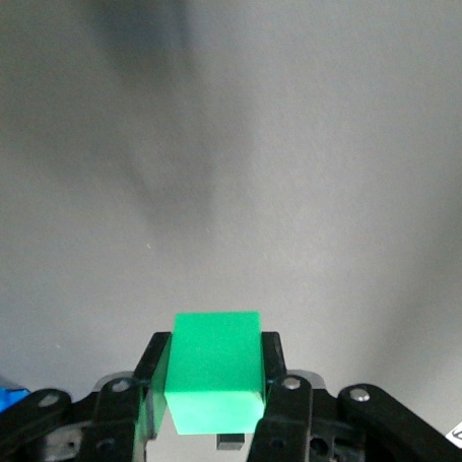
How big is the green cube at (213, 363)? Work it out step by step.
True size: about 4.4 cm
Edges: (212, 312), (216, 433)
Apparent size = sqrt((216 - 212)^2 + (433 - 312)^2) = 121 px
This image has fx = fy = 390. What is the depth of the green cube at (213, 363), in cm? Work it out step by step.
Distance = focal length * true size / apparent size = 390 * 4.4 / 121 = 14.2 cm
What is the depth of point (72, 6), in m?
0.176
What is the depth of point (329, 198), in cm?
26.7
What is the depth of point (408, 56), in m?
0.198
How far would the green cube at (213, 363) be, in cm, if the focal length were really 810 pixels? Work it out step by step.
Distance = focal length * true size / apparent size = 810 * 4.4 / 121 = 29.5 cm
